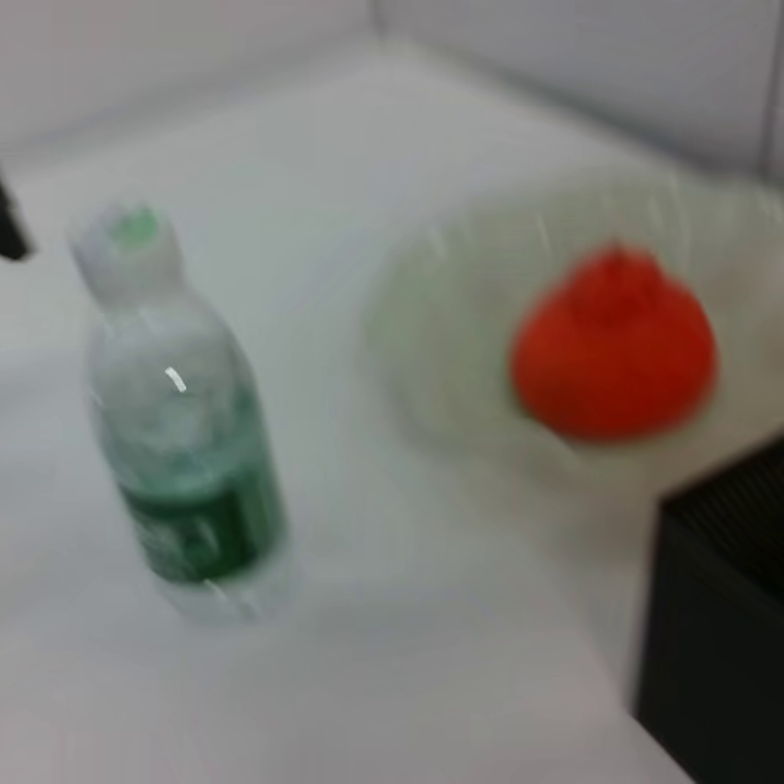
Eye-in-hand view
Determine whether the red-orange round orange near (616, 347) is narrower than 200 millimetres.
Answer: Yes.
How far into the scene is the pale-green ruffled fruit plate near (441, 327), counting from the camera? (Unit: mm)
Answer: 502 millimetres.
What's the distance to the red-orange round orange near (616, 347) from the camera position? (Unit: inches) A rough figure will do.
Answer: About 16 inches from the camera.
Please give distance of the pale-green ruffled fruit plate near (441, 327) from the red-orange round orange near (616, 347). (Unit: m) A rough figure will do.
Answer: Just about 0.11 metres.
